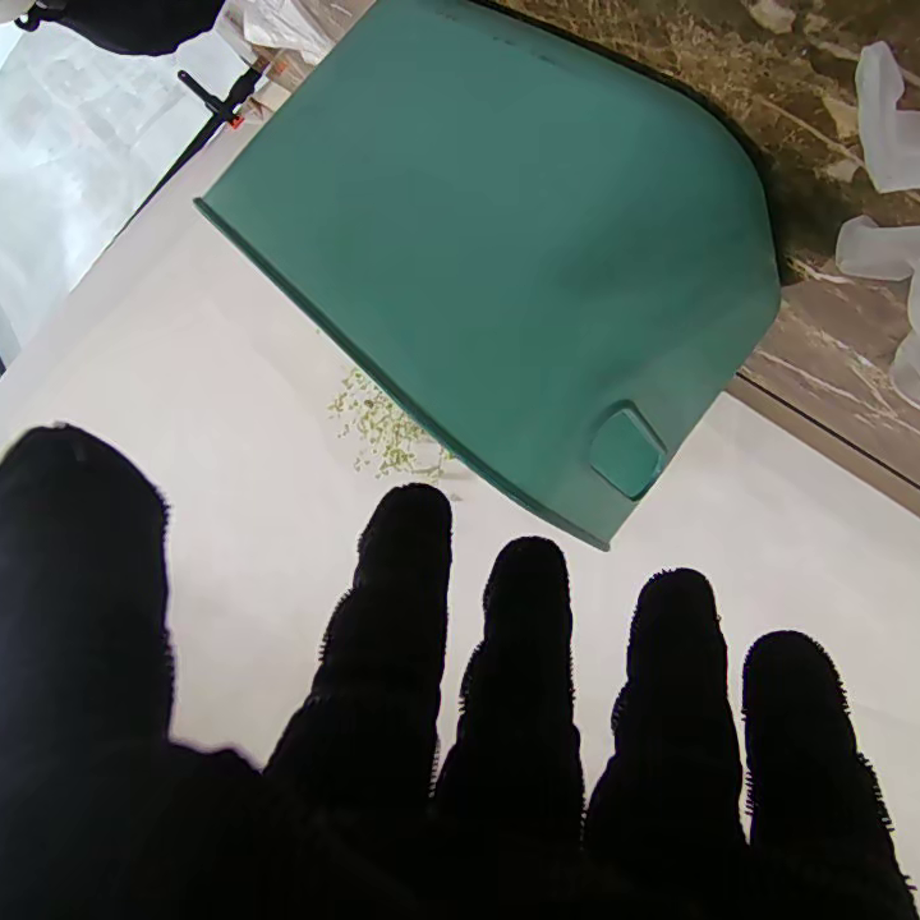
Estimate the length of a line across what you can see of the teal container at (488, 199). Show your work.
Physical size ≈ 23.2 cm
Opposite edges: (324, 61), (713, 396)
Apparent size = √((713 - 324)² + (396 - 61)²) = 513 px
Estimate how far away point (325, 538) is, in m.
0.728
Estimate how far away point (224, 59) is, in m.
1.044
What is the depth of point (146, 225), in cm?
110.7
